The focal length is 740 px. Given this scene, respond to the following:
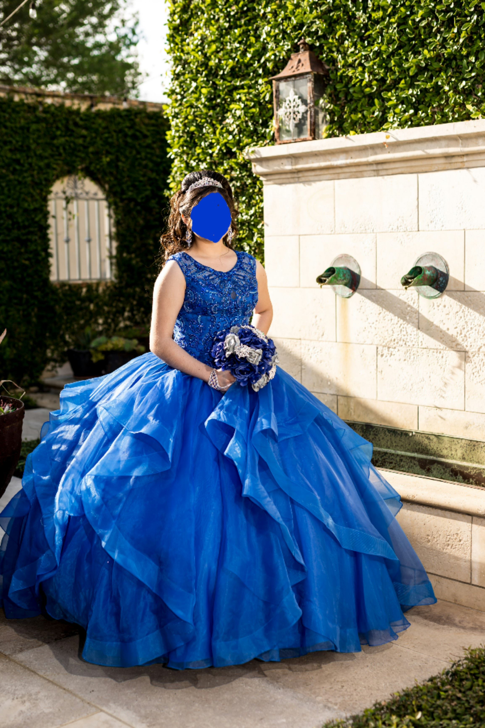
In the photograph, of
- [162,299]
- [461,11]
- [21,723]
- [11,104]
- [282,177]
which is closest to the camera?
[21,723]

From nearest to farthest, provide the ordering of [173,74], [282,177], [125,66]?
[282,177] → [173,74] → [125,66]

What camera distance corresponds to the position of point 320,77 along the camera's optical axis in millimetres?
4512

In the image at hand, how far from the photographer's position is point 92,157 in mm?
8312

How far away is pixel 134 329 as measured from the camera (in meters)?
8.54

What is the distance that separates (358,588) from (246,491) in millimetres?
606

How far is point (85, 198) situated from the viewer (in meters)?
8.66

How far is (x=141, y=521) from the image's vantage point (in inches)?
99.7

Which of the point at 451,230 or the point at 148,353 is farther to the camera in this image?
the point at 451,230

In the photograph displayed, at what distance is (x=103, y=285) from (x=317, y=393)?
477 cm

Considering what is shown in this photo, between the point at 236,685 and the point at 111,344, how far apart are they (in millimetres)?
5820

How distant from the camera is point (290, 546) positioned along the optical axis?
2.51 meters

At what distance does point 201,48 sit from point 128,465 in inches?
144

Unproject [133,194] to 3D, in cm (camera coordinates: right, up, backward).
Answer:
(-128, 200, -870)

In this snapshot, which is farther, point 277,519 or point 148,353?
point 148,353

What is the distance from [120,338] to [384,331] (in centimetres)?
450

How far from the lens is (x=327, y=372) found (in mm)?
4559

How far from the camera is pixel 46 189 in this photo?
7949 millimetres

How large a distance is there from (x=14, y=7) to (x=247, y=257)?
12373mm

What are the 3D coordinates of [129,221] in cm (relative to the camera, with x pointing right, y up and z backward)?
(-135, 169, -877)

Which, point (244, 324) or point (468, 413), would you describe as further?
point (468, 413)

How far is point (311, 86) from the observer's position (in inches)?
175

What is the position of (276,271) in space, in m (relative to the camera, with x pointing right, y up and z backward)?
(0.22, 0.60, -4.75)
